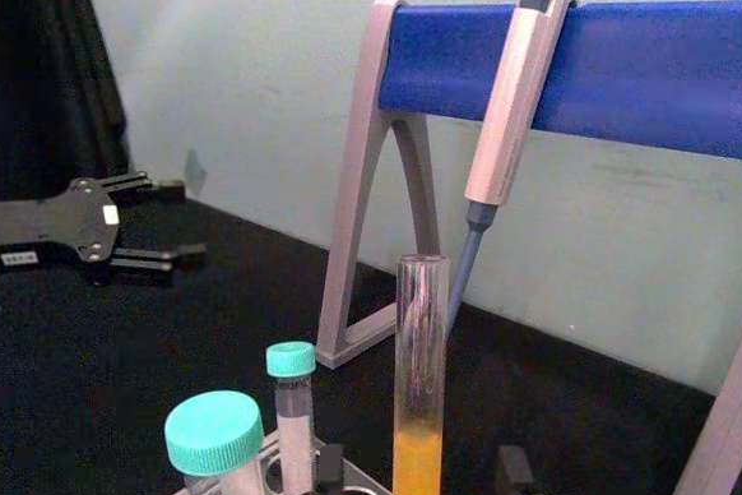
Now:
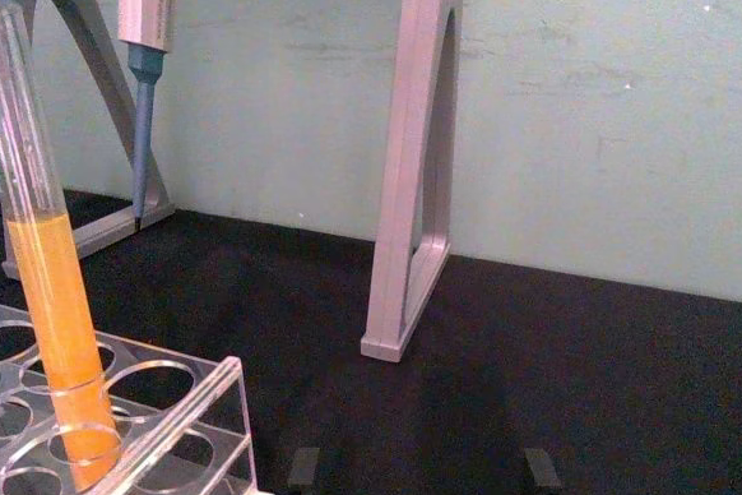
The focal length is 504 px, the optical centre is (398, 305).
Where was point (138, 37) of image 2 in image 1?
[483, 197]
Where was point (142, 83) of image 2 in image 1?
[472, 231]
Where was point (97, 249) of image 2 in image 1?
[381, 339]
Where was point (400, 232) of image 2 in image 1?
[736, 437]
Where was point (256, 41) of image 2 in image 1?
[563, 158]
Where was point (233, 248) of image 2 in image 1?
[502, 357]
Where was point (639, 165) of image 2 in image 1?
out of view
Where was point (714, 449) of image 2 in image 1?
out of view
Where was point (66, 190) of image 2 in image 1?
[352, 261]
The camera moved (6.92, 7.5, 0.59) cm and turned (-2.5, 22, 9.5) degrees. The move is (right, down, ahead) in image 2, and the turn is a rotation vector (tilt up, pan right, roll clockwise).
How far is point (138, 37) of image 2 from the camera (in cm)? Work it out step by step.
Same point in image 1: (483, 197)
Lens distortion: small
Without the rotation = (483, 197) rotated by (2.5, -22, -9.5) degrees = (266, 175)
Disparity in y = 175 − 37 = 138 px
Pixels from centre = 175 − 305 = -130 px
Depth = (focal length × move down − pixels from centre × move ahead) / disparity = (504 × 7.5 − (-130) × 0.59) / 138 = (3780 − (-76.7)) / 138 = 3856.7 / 138 = 27.9 cm
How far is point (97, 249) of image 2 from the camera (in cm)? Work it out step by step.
Same point in image 1: (381, 339)
Lens distortion: small
Without the rotation = (381, 339) rotated by (2.5, -22, -9.5) degrees = (180, 339)
Disparity in y = 339 − 249 = 90 px
Pixels from centre = 339 − 305 = 34 px
Depth = (focal length × move down − pixels from centre × move ahead) / disparity = (504 × 7.5 − 34 × 0.59) / 90 = (3780 − 20.06) / 90 = 3759.94 / 90 = 41.8 cm
